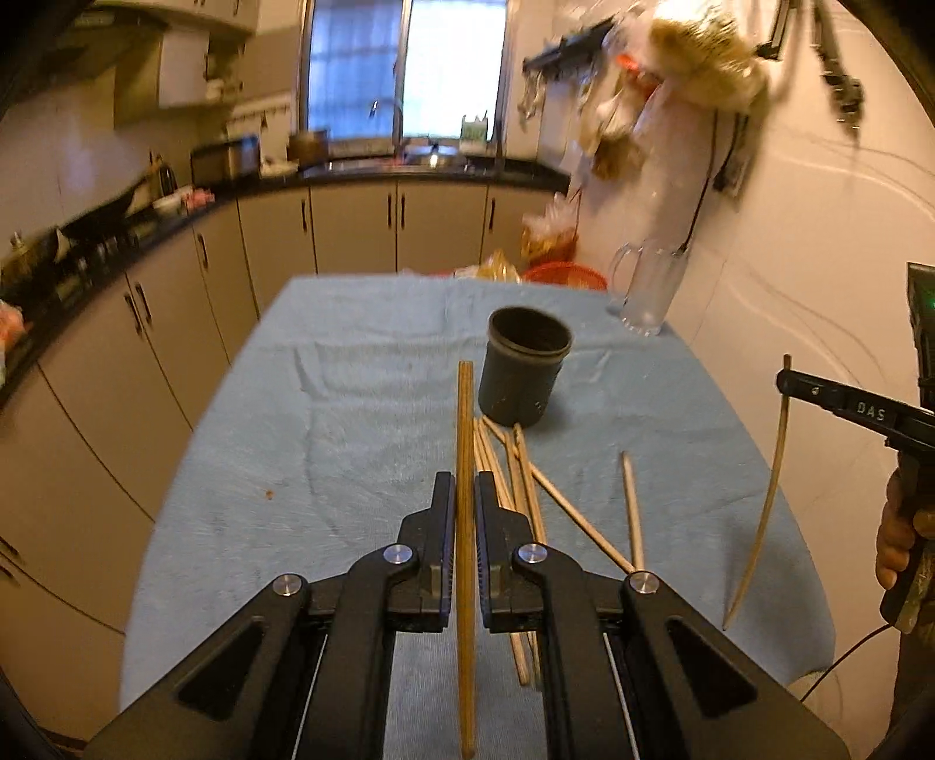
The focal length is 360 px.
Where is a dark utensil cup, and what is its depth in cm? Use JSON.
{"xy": [525, 366], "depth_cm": 31.5}
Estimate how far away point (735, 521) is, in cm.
28.7
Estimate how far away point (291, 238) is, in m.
1.34
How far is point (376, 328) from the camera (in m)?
0.48
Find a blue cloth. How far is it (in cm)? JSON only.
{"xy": [363, 410], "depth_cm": 36.7}
